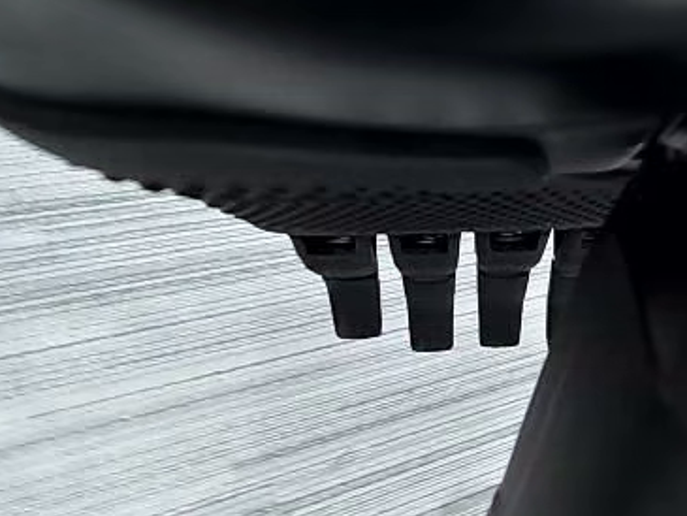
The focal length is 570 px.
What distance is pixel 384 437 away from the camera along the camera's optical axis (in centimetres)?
57.1

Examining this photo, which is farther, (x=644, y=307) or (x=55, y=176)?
(x=55, y=176)

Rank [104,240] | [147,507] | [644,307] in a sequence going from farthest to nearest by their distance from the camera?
1. [104,240]
2. [147,507]
3. [644,307]

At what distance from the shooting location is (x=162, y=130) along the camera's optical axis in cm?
7.6

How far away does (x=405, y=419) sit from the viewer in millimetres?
577

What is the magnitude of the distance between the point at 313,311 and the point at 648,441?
21.90 inches

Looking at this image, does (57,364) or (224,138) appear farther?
(57,364)

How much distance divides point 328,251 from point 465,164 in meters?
0.067

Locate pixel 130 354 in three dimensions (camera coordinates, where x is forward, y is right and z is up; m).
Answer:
(0.588, -0.192, -0.092)

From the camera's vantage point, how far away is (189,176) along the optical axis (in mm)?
82

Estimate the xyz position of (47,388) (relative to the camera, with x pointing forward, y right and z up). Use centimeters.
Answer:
(57.4, -25.4, -11.8)

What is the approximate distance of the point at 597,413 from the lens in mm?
64

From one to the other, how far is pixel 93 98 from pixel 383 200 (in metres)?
0.037

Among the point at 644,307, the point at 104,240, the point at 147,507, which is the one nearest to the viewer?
the point at 644,307

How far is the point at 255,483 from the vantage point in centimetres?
55.1

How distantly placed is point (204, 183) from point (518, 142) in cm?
4.3

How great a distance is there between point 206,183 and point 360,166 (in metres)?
0.022

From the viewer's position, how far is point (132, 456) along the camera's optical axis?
55.7 centimetres

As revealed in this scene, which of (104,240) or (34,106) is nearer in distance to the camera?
(34,106)

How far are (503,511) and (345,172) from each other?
56mm

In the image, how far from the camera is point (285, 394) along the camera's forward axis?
581 millimetres

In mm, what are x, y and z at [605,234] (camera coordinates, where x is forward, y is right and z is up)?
(67, 33, 3)

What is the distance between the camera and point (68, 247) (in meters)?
0.619
